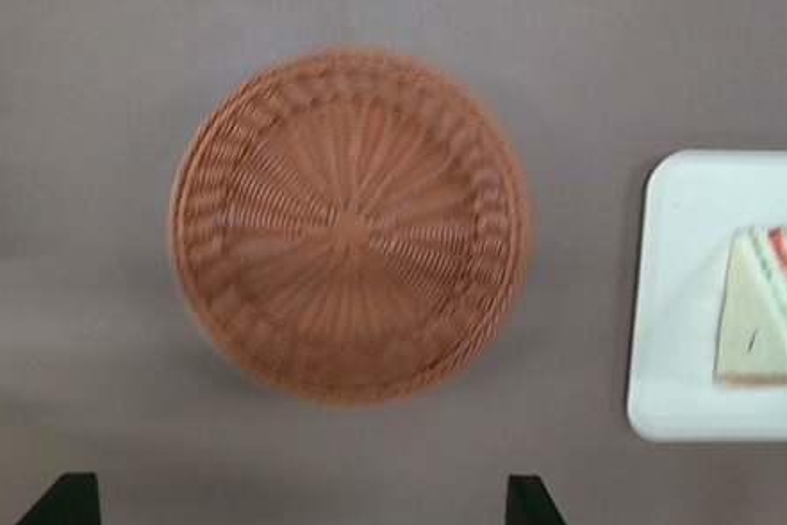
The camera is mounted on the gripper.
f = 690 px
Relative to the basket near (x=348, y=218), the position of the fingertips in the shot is lower.
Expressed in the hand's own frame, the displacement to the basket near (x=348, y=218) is 0.005 meters to the right, 0.019 meters up and 0.442 meters forward.
